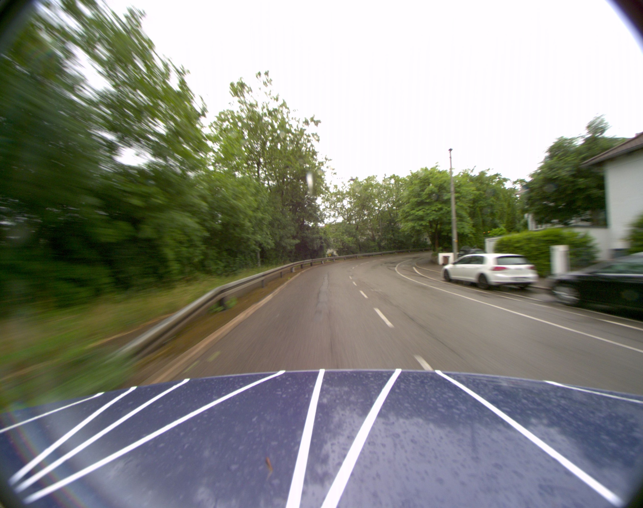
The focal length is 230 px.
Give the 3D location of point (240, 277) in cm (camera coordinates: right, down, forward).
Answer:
(-451, 116, 1235)

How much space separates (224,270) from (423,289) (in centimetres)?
1070

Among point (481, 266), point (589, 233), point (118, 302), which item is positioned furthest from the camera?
point (589, 233)

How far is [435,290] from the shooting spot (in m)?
10.2

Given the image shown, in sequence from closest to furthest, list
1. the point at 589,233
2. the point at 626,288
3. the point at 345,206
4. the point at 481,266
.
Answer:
the point at 626,288 → the point at 481,266 → the point at 589,233 → the point at 345,206

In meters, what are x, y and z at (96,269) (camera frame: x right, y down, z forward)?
(-5.94, 0.35, 5.92)

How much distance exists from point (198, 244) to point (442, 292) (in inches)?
422

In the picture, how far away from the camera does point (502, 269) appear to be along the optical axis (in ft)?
28.2

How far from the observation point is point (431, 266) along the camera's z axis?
22.6m

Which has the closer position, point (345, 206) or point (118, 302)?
point (118, 302)

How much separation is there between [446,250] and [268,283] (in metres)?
21.1

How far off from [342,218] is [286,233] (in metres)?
25.8

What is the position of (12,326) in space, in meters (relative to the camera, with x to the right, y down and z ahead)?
(-6.19, 1.39, 4.50)

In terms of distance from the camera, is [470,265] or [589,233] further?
[589,233]

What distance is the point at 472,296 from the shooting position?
8.81m

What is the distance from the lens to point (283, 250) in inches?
927

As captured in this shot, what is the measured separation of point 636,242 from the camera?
7.48 m

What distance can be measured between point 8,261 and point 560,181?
30270 millimetres

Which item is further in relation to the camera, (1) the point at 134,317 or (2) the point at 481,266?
(2) the point at 481,266

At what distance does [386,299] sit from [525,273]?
5.27m

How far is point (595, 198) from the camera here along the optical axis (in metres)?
18.2

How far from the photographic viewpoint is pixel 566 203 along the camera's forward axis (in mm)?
19007

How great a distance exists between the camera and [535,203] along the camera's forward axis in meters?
21.7
